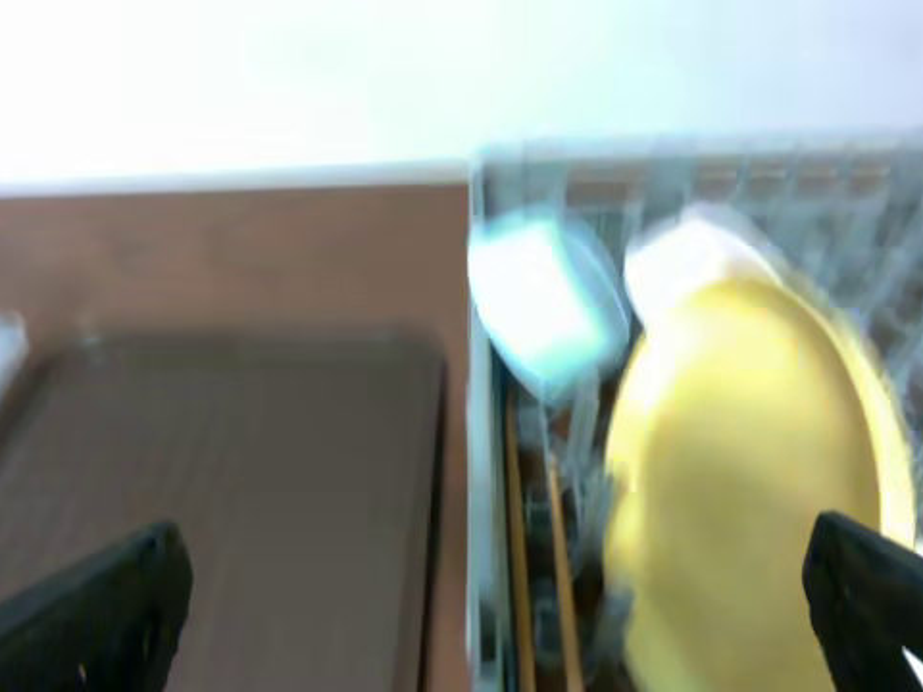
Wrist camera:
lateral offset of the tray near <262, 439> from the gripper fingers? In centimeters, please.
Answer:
left 14.8 centimeters
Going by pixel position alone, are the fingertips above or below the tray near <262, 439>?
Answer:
below
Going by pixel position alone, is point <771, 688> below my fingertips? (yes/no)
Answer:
yes
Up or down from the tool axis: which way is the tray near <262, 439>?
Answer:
down
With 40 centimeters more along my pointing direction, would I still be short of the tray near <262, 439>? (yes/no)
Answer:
no
